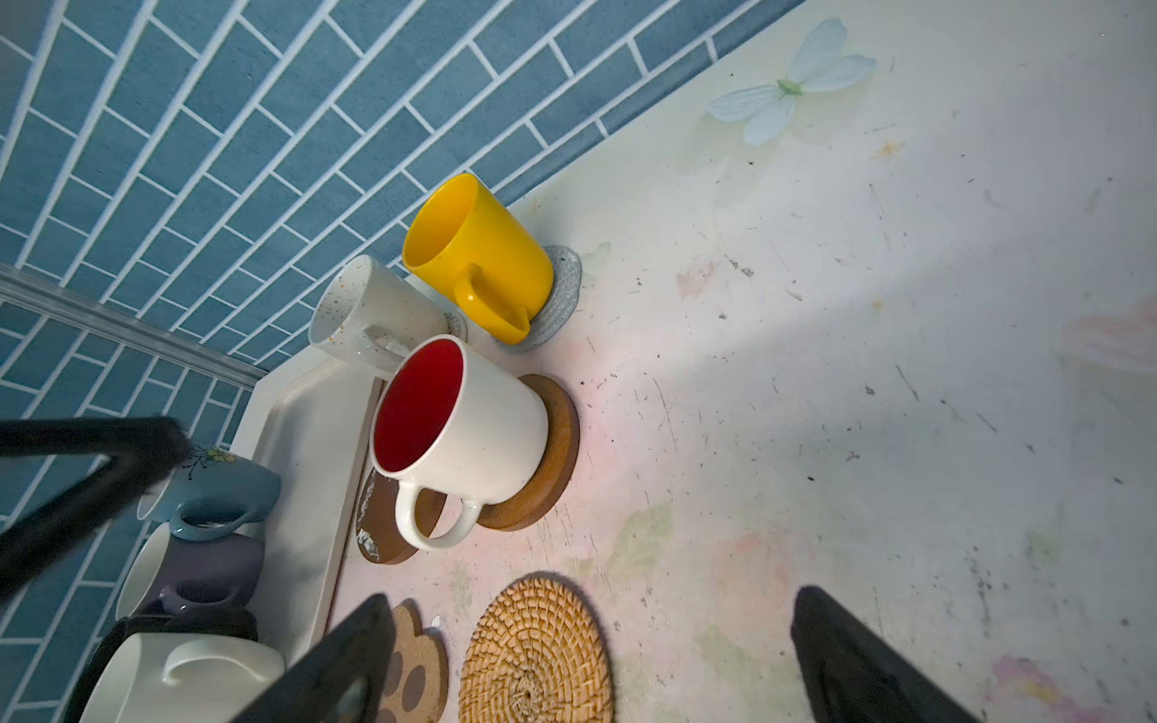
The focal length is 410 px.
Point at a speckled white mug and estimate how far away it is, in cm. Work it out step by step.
Location: (375, 317)
Edges: (349, 361), (406, 283)
Span in pixels = sqrt((406 - 349)**2 + (361 - 283)**2) = 97 px
Physical span ~ 8.2 cm
Distance = focal length * physical span / span in pixels = 410 * 8.2 / 97 = 34.7 cm
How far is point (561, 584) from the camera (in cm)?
24.4
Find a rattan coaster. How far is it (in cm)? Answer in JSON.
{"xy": [536, 673], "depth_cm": 23.1}
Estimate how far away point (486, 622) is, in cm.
26.2
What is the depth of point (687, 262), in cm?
29.7
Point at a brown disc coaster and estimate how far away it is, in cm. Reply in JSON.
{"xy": [516, 513], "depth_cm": 27.5}
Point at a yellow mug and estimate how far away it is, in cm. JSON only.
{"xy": [472, 252], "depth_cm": 28.6}
